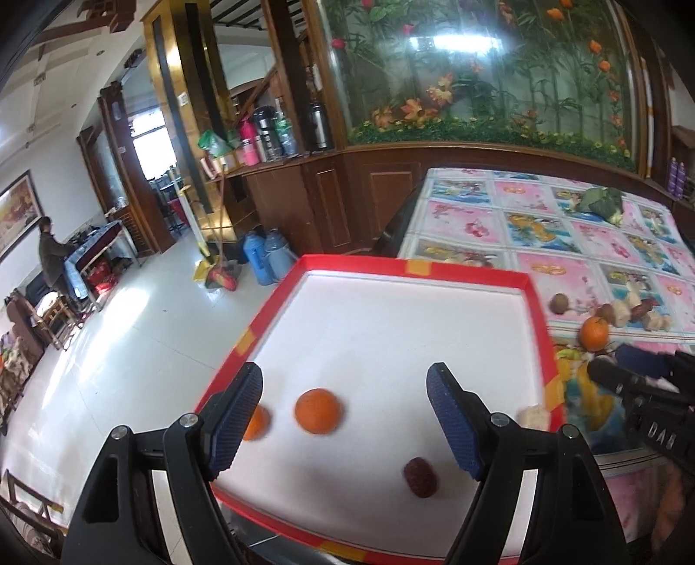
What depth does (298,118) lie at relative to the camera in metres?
1.269

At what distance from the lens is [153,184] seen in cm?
272.3

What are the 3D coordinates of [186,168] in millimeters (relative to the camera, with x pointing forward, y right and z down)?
(1661, -1240, -983)

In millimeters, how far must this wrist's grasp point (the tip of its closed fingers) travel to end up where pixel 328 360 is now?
97

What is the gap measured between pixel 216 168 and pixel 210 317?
101.9cm

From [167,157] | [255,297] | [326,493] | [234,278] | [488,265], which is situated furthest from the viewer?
[167,157]

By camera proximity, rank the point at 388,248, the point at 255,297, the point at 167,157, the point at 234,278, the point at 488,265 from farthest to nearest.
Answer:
the point at 167,157 > the point at 234,278 > the point at 255,297 > the point at 388,248 > the point at 488,265

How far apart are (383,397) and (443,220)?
0.320 metres

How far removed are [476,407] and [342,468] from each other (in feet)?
0.387

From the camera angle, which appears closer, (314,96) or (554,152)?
(554,152)

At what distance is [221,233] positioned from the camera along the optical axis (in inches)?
75.29

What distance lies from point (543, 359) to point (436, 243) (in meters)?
0.224

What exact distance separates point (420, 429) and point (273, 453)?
0.347 ft

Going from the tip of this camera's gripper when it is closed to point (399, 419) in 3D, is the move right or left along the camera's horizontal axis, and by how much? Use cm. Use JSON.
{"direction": "right", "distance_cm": 3.9}

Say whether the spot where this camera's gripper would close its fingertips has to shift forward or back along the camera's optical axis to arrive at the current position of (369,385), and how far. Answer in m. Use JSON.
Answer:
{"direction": "forward", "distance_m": 0.069}

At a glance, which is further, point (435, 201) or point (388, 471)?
point (435, 201)

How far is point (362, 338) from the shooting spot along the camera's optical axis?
23.8cm

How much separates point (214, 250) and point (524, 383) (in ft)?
7.591

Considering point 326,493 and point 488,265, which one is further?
point 488,265

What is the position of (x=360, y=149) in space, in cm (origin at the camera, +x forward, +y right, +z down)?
(126.9, 8.2, -76.1)

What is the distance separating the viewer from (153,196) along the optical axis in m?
2.643

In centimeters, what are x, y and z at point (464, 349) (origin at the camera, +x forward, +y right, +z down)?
(21.1, 10.4, 4.7)

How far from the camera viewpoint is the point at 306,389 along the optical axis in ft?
0.671

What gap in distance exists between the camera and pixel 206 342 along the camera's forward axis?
4.692 feet

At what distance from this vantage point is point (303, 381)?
0.211 meters

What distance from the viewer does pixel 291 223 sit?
1.586 meters

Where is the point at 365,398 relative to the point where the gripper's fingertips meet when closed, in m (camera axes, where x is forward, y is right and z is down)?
(0.061, 0.016, 0.044)
